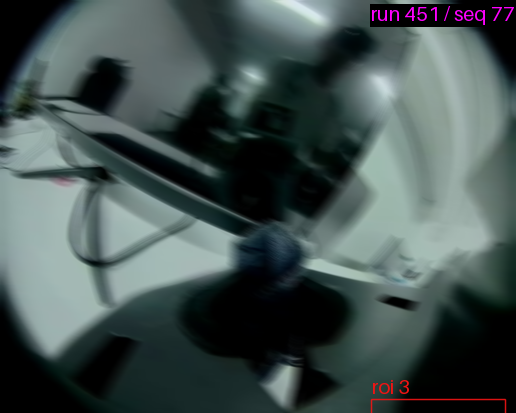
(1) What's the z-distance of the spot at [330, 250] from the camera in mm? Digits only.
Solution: 724
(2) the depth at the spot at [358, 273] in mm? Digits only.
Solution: 465
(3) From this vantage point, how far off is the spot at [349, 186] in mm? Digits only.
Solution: 237
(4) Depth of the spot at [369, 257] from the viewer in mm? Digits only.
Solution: 888
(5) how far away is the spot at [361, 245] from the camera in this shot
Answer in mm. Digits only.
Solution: 772
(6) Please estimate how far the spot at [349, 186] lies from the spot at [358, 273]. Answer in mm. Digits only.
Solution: 523
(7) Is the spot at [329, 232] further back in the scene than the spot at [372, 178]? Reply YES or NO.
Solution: NO.
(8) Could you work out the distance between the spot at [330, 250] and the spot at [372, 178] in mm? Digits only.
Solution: 522
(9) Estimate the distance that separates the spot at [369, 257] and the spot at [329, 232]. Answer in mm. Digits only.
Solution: 1127
